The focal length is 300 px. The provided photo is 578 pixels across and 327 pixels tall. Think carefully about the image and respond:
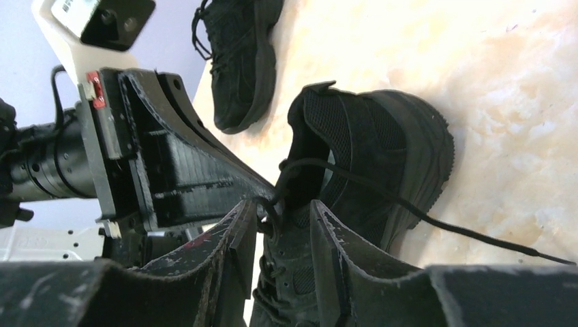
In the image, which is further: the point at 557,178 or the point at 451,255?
the point at 451,255

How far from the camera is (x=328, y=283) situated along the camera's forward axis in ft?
0.269

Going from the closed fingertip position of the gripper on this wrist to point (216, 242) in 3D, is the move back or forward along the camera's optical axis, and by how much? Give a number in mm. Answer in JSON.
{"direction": "back", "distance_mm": 61}

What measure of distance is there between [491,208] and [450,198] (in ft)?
0.089

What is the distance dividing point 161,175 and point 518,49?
0.253 metres

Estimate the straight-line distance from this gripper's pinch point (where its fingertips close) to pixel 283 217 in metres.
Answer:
0.051

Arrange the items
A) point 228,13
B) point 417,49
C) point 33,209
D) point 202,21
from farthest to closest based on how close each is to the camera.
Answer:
point 33,209 > point 202,21 > point 228,13 > point 417,49

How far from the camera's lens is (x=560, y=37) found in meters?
0.183

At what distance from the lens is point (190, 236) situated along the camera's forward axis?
573 mm

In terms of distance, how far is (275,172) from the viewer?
394mm

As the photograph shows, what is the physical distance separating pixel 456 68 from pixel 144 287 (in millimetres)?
261

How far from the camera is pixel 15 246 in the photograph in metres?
0.408

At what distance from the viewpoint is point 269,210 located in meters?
0.187

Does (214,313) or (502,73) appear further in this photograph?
(502,73)

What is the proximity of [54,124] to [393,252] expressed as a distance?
268 millimetres

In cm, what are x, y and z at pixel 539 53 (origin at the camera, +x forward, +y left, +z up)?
(19.0, -16.3, 7.3)

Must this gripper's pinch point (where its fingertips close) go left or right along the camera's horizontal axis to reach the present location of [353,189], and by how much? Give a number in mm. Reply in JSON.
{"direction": "right", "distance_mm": 44}

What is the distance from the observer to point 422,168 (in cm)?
19.7

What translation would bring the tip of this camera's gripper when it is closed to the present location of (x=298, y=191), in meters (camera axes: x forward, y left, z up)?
(0.075, -0.011, 0.001)

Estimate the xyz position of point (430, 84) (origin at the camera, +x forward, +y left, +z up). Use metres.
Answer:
(0.245, -0.118, 0.068)

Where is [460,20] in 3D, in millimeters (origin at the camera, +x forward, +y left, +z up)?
(235, -138, 117)

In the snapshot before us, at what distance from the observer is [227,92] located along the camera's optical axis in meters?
0.414

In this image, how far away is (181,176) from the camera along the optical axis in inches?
7.37

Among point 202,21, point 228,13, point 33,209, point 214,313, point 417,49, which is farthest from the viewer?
point 33,209

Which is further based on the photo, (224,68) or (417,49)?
(224,68)

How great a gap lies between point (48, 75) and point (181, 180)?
631mm

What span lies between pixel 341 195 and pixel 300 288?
8.1 centimetres
